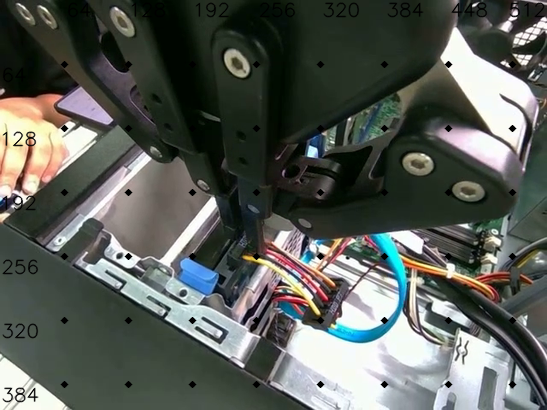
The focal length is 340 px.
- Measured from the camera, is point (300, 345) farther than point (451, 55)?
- yes
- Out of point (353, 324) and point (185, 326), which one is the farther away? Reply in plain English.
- Point (353, 324) lies farther out.
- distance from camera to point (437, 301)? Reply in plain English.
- The depth is 286 mm.
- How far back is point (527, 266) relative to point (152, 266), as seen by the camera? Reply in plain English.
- Looks like 143 mm.
